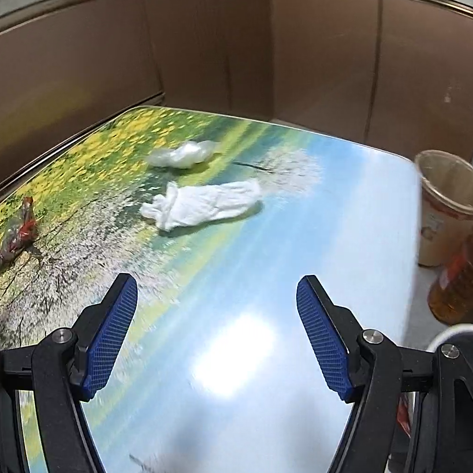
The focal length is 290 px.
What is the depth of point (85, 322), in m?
0.076
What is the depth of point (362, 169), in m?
0.356
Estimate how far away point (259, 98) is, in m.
1.137
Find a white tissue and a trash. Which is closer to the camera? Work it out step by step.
White tissue: pixel (193, 205), depth ~ 31.1 cm
Trash: pixel (193, 153), depth ~ 37.7 cm
Compare the depths: 31.1 < 37.7
Closer to the camera: white tissue
